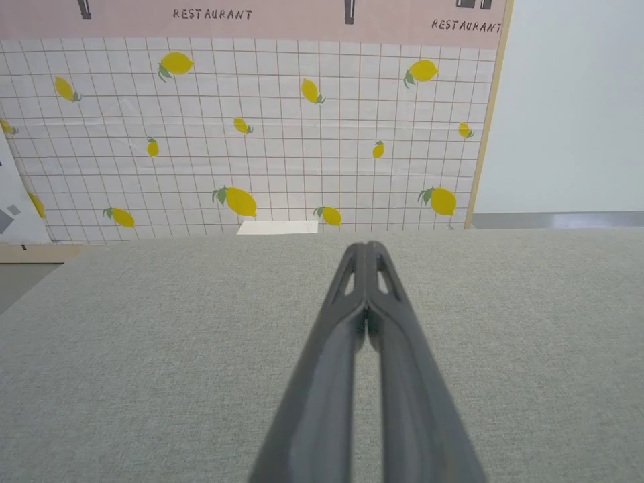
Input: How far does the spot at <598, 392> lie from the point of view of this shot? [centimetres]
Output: 21.1 centimeters
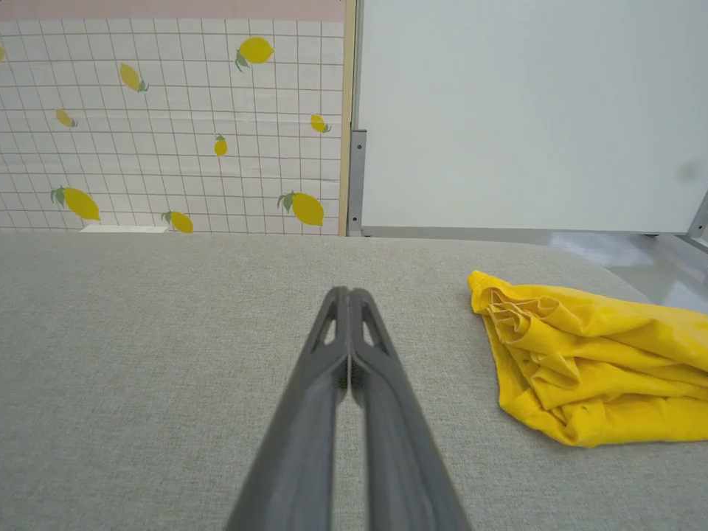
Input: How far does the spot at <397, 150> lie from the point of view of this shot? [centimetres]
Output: 104.7 centimeters
